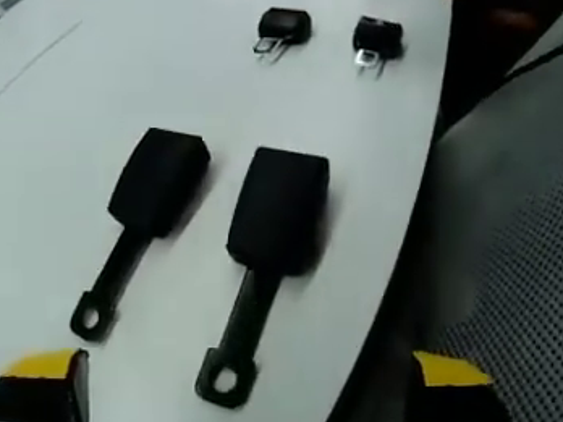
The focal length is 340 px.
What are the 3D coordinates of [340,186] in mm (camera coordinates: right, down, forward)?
(42, -17, 238)

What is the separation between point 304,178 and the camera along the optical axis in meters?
0.203

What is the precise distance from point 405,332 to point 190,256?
0.476ft

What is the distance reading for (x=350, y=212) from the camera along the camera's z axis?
0.227 metres

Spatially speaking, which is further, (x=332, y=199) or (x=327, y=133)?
(x=327, y=133)

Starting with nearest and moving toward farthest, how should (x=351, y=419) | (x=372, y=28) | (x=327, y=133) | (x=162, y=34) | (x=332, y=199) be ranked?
(x=351, y=419) → (x=332, y=199) → (x=327, y=133) → (x=372, y=28) → (x=162, y=34)

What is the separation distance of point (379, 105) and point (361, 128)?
3.4 cm

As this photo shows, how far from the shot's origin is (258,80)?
0.998ft

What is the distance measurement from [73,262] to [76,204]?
0.053m

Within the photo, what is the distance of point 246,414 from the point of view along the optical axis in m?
0.165

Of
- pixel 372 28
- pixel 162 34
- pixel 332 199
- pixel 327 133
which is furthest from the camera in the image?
pixel 162 34

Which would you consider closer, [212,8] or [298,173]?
[298,173]

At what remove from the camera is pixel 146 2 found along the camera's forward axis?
437mm

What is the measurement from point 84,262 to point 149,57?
25.0 centimetres

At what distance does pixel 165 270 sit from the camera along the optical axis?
0.211m

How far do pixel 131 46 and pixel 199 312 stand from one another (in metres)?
0.343

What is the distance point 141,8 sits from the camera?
42.4 cm

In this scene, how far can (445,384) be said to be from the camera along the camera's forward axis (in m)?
0.082

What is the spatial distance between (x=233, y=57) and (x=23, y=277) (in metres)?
0.288

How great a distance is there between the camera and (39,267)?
0.698ft

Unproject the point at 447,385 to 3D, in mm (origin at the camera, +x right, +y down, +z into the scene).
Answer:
(49, 50, 81)

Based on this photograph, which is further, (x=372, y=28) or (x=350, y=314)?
(x=372, y=28)

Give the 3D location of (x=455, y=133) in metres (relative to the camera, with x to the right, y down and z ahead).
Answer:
(0.147, -0.062, 0.256)
